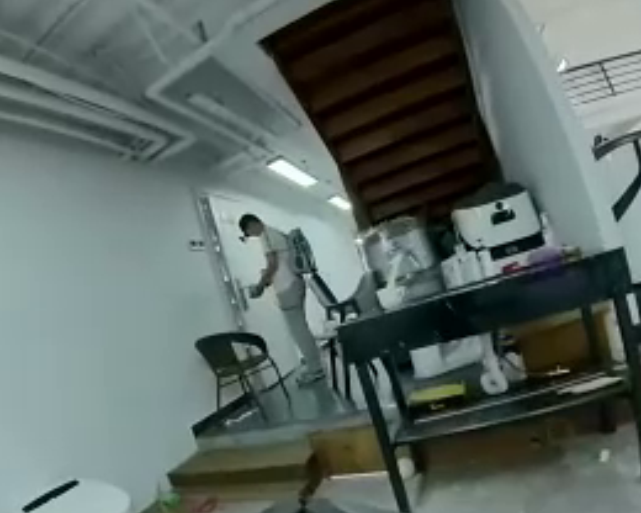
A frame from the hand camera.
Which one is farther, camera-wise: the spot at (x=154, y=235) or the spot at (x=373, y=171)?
the spot at (x=373, y=171)
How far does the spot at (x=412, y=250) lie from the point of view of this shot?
roughly 2.70 m
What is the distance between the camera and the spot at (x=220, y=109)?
roughly 2.71 m
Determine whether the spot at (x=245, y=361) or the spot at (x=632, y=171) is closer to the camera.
the spot at (x=632, y=171)
